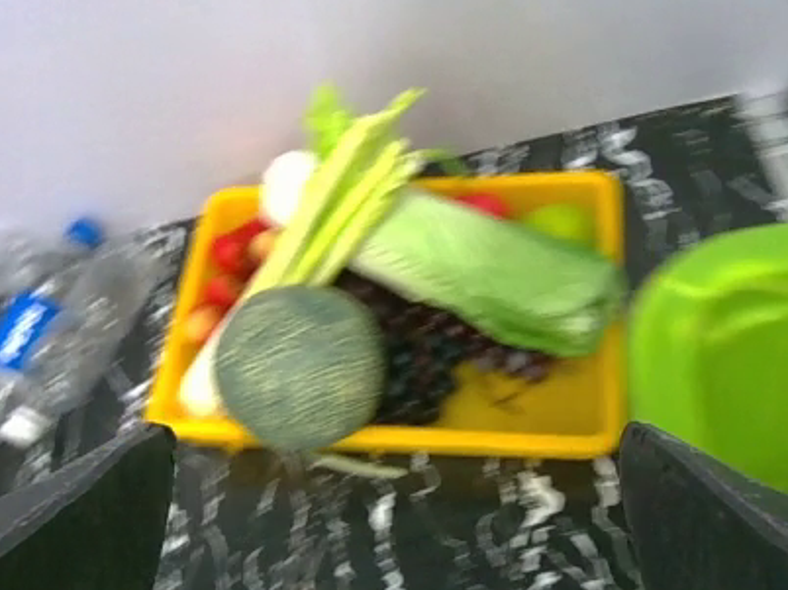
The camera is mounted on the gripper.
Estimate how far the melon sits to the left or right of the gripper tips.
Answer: Left by 6.5 centimetres
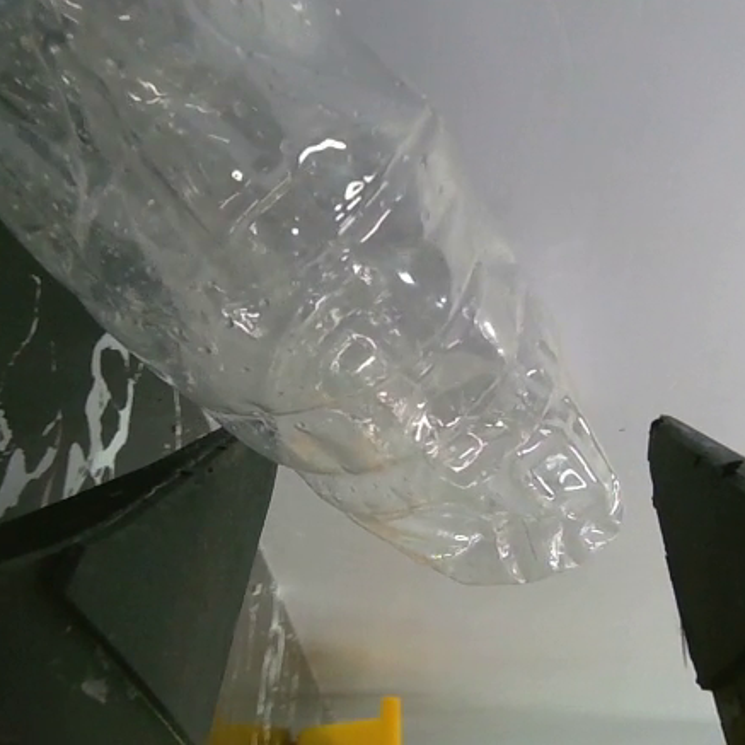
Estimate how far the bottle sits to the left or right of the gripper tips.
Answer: Left by 4.4 centimetres
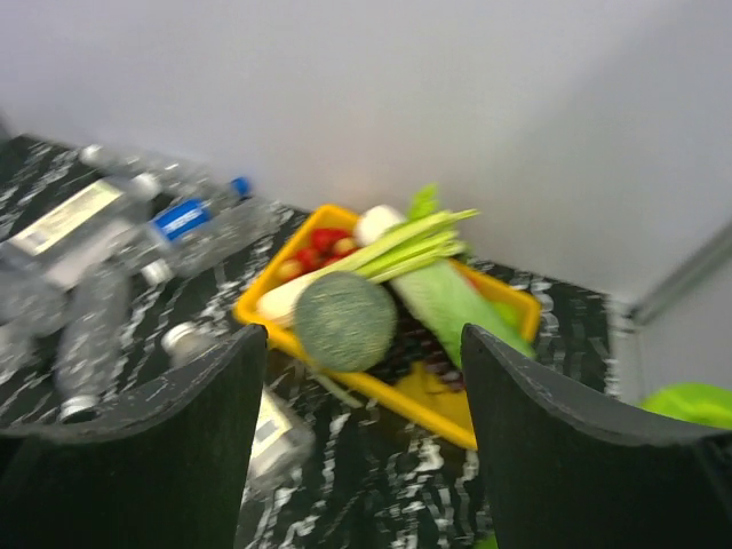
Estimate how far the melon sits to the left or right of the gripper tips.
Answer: Left by 2.5 centimetres
